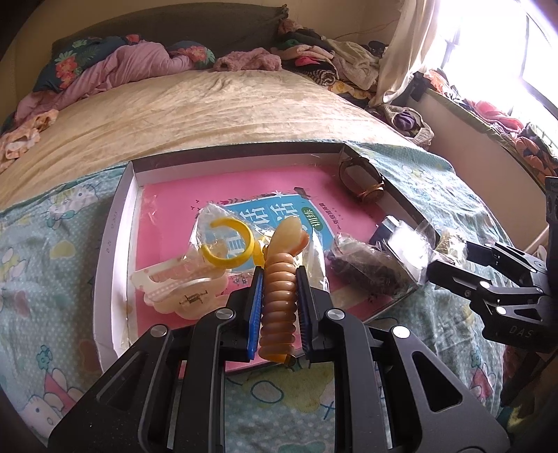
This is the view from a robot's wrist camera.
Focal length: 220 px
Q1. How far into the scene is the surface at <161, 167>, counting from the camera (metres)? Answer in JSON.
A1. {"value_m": 0.223}

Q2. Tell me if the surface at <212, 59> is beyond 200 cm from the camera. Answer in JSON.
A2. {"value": false}

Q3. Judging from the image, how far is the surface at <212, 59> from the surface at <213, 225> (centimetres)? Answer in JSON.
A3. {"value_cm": 137.6}

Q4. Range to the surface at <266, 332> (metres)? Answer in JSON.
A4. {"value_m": 0.091}

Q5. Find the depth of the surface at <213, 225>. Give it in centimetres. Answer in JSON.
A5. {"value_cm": 14.5}

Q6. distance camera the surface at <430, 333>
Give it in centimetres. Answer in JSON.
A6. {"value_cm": 14.3}

